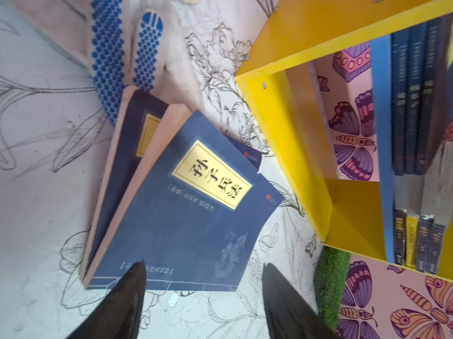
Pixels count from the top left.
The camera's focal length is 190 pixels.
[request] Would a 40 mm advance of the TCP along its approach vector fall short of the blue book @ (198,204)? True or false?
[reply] True.
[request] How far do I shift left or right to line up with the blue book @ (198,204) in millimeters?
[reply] 3 mm left.
